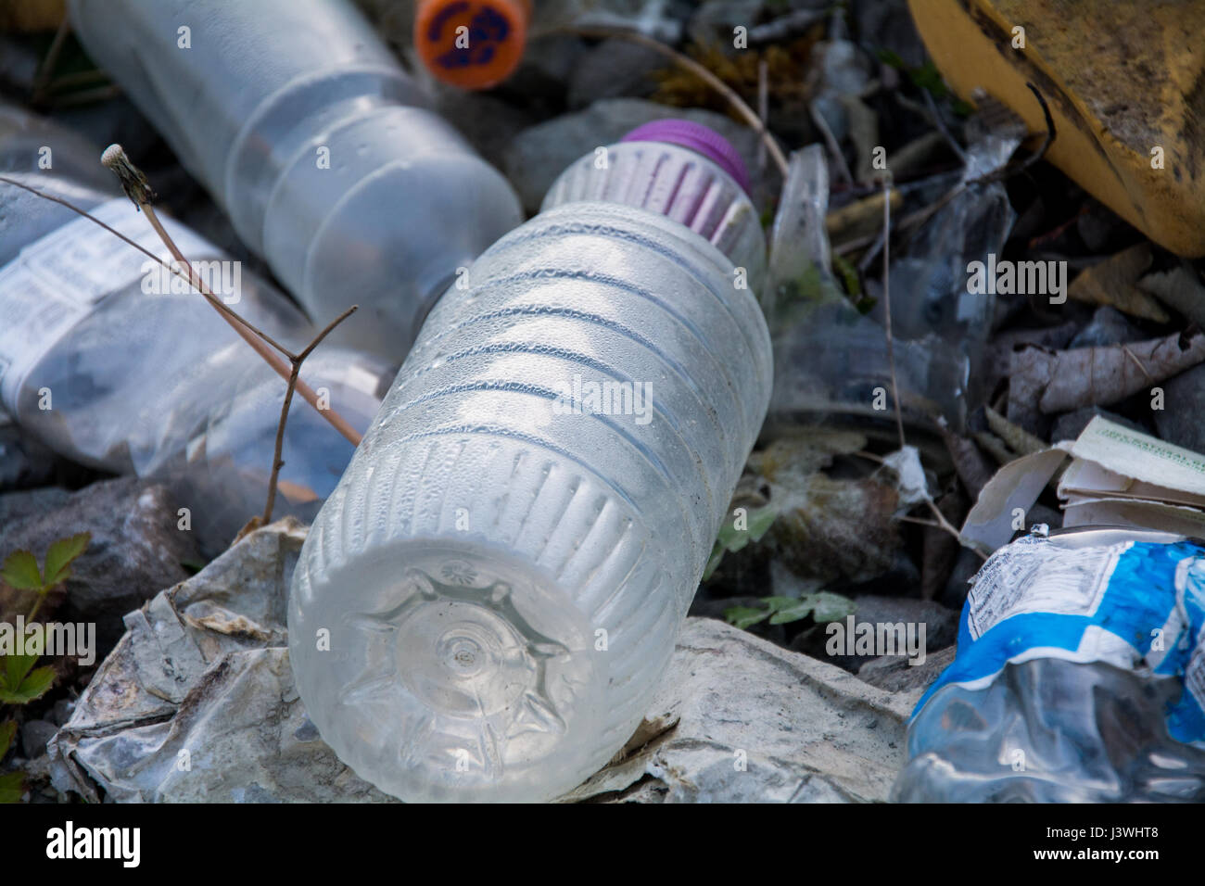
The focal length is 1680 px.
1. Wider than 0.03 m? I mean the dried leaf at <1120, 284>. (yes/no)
No
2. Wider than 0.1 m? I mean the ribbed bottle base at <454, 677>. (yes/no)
No
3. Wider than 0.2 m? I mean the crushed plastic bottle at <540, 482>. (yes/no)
No
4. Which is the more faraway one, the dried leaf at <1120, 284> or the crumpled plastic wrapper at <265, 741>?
The dried leaf
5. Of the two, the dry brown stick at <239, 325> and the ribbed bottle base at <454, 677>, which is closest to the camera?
The ribbed bottle base
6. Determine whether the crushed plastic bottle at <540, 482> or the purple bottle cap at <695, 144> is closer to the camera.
The crushed plastic bottle
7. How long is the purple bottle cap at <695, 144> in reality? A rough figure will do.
0.03 m
